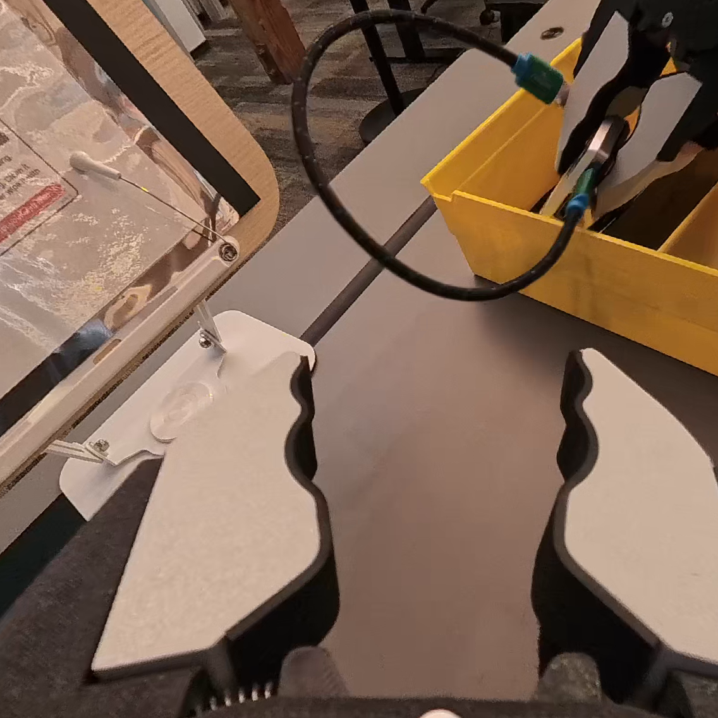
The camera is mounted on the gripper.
Prompt: Measure the surface at (7, 360) to the surface at (427, 205), straight line. [millimeters]
Response: 391

Prompt: Measure the surface at (672, 55) to the surface at (488, 537), straight line. [millimeters]
Response: 289

Prompt: Measure the surface at (497, 392) to the surface at (229, 98), straight line. [millimeters]
Response: 3315

Prompt: Tell me the distance between the camera and the surface at (497, 392). [millimeters]
Response: 370

Prompt: What's the distance to the surface at (488, 537) from the camera position? [millimeters]
Response: 307

Prompt: In this picture, how far from the camera is the surface at (229, 98)? [millimeters]
Response: 3214

